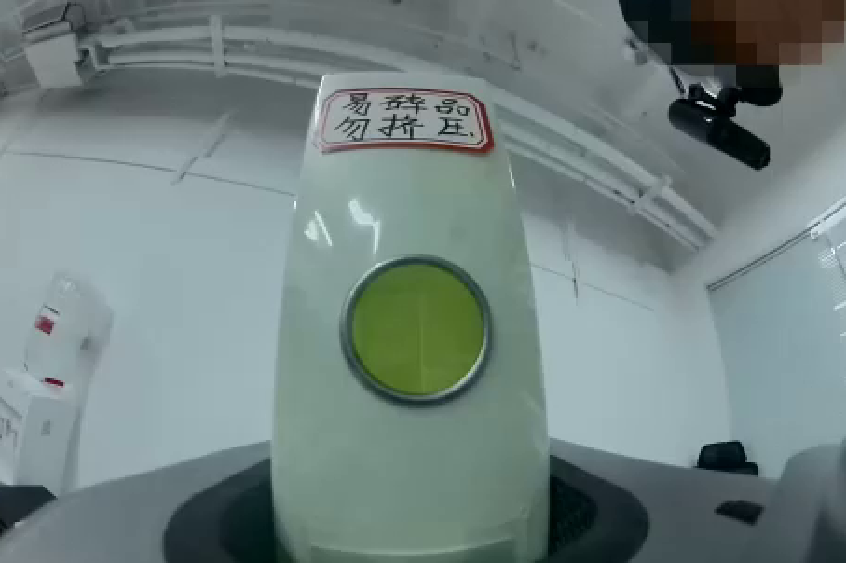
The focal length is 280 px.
<question>To pick up the round green disc, how wide is it across?</question>
<answer>40 millimeters</answer>
<question>How much is the distance from the label at (401, 122) to the panel at (410, 455)?</question>
<answer>115 millimeters</answer>
